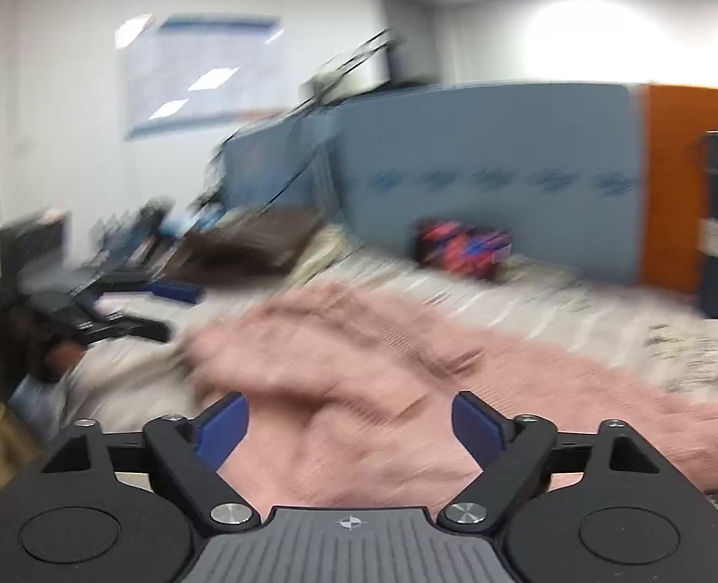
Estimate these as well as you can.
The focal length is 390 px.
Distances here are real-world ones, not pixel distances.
The direct distance between the spot at <641, 287> and the spot at <334, 389> works out to 44.0cm.
The spot at <181, 135> and the spot at <472, 269> sit about 231.4cm from each other.
The spot at <518, 18> lies at a distance from the spot at <640, 402> of about 432.6cm.
The z-distance from the camera to the spot at <518, 18> is 312.1cm.
